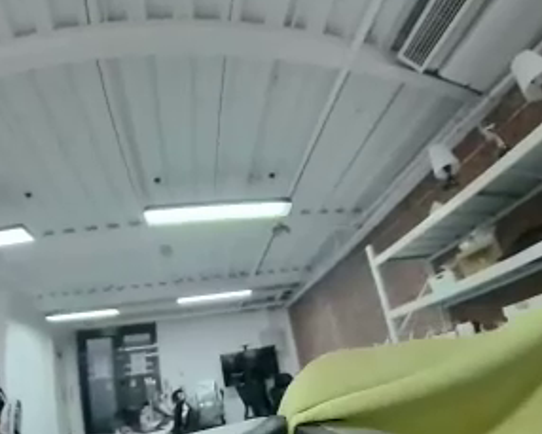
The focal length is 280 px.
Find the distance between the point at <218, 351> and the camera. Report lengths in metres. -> Somewhere near 4.732 metres.
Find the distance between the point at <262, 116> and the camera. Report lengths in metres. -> Somewhere near 2.048 metres.
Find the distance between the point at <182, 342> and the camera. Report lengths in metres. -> Somewhere near 4.685 metres.
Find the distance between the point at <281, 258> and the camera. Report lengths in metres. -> Somewhere near 4.446 metres.
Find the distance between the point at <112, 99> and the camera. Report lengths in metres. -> Somewhere near 1.664 metres.
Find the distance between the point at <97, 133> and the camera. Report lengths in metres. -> Somewhere near 1.832 metres.
